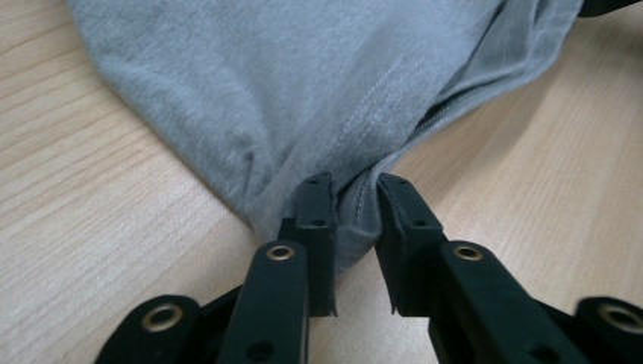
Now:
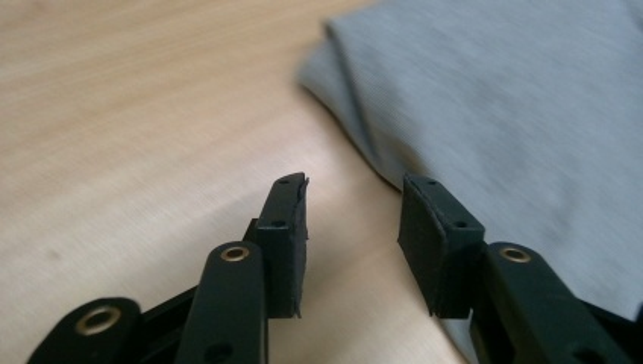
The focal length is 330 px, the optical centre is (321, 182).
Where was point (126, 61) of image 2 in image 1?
out of view
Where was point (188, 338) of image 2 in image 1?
on the gripper
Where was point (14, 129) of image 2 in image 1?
out of view
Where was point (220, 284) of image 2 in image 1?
on the gripper
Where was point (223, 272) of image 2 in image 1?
on the gripper
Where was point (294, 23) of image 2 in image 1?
out of view
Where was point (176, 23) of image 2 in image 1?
out of view
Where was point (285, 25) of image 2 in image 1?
out of view
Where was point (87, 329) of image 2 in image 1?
on the gripper
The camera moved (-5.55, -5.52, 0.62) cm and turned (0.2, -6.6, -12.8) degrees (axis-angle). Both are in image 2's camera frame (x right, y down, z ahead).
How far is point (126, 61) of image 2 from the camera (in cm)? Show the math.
In image 1: out of view, so can't triangulate
Estimated depth ≈ 14.5 cm
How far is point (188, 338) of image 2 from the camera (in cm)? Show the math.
In image 1: it moves with the camera, so can't triangulate
Estimated depth ≈ 5.0 cm
